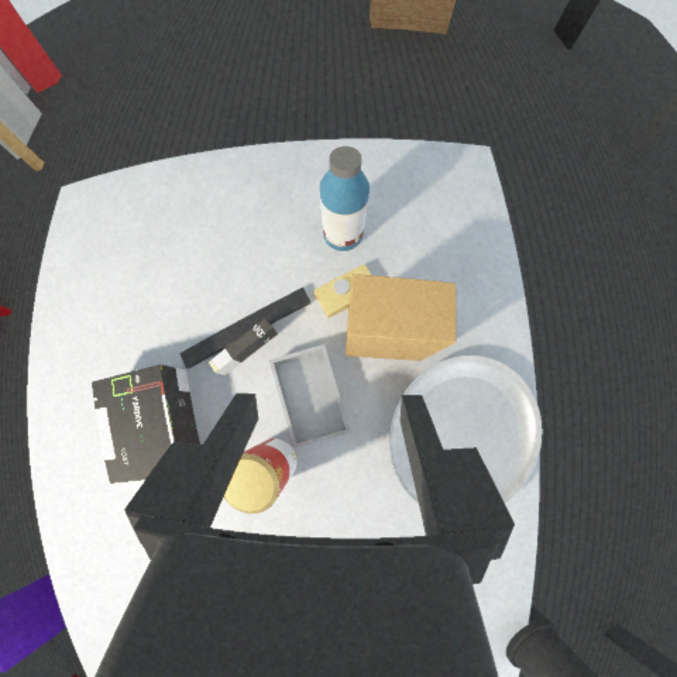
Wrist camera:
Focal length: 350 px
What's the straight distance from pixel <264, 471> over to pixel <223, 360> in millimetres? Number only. 155
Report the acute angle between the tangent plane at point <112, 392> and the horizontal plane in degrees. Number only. 0
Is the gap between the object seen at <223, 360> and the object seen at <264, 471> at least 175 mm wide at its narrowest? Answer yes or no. No
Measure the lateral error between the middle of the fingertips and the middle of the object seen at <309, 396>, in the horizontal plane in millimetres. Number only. 29
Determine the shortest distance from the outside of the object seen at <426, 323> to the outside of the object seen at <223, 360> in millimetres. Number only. 83
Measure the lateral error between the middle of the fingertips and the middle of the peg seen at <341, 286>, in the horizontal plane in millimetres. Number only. 135
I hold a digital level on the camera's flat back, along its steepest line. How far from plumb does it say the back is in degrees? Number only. 80
